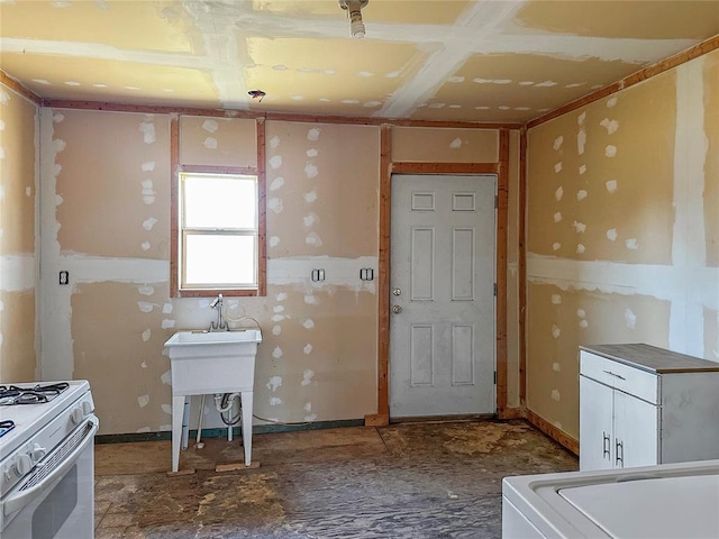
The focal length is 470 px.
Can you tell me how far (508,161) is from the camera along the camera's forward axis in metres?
4.16

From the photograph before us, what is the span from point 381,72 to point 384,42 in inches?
17.1

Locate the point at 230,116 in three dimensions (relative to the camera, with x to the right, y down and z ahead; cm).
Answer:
(-103, -122, 377)

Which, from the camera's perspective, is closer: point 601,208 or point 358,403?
point 601,208

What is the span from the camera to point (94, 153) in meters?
3.59

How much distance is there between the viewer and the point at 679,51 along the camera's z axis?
8.45 feet

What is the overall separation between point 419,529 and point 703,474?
5.45 feet

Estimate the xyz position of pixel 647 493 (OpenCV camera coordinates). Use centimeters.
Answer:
(65, 51, 107)

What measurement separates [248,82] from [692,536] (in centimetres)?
310

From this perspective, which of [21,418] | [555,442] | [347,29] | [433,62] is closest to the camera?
[21,418]

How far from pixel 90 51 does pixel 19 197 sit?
4.10 ft

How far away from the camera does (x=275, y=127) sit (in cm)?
385

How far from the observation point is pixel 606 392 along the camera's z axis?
2.56 meters

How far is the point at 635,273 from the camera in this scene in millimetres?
2934

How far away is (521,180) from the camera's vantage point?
4184 millimetres

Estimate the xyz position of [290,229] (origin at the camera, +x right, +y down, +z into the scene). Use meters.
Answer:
(-0.57, -0.33, 3.88)

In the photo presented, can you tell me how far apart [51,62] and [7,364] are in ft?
6.25

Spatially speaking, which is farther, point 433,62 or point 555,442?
point 555,442

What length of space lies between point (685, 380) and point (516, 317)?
6.55 feet

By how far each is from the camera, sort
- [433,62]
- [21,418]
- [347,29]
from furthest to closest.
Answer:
[433,62] > [347,29] > [21,418]

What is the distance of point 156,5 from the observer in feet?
6.92

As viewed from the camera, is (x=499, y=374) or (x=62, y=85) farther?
(x=499, y=374)

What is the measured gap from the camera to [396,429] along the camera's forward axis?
392 cm
